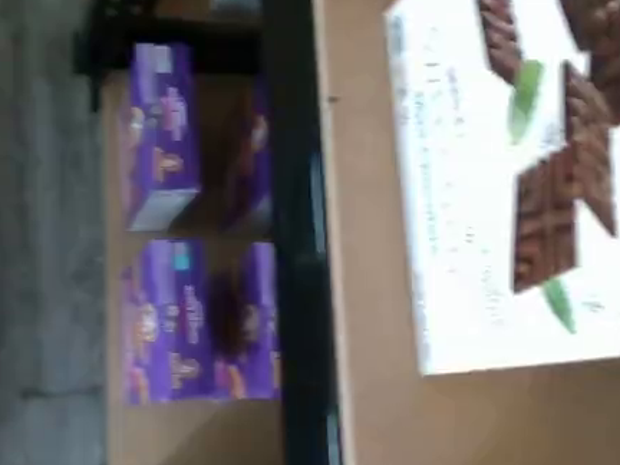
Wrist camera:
- how far is the surface at (68, 411) from the surface at (587, 56) in real life
[m] Reply in plain English.
- The distance of the surface at (587, 56) from the surface at (68, 411) is about 0.849 m.
- Would the surface at (68, 411) be farther from the viewpoint than the surface at (587, 56)? (Y/N)
- Y
- The surface at (280, 246) vs the surface at (15, 257): is the first one nearer the camera? (Y/N)
- Y
- Give an estimate of the distance between the surface at (282, 267) and the surface at (249, 415). [m] Reply in plain English.
- The surface at (282, 267) and the surface at (249, 415) are 0.620 m apart.
- camera to the surface at (282, 267) distance pls
[m] Reply in plain English.
- From where the picture was taken, the surface at (282, 267) is about 0.365 m away.
